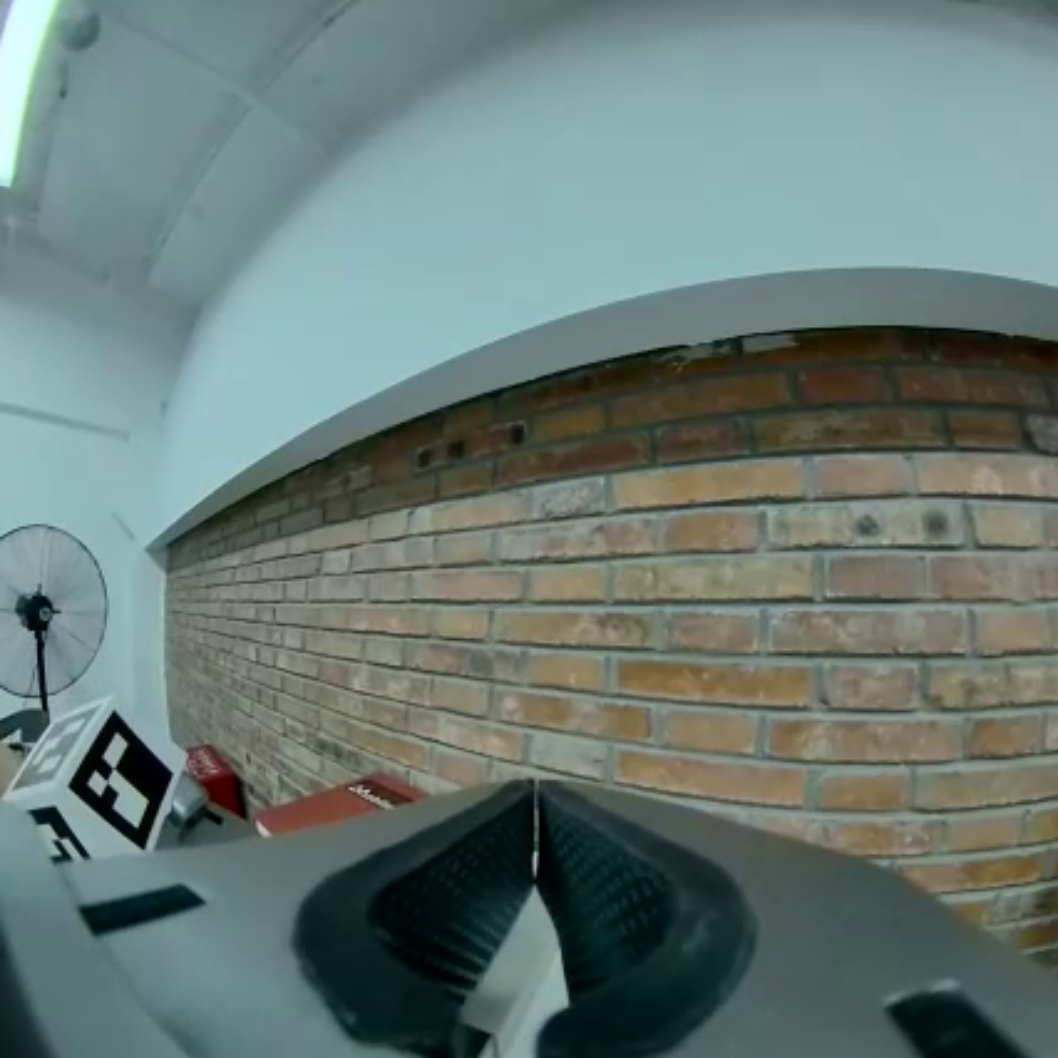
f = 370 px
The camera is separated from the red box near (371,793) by 55 centimetres.
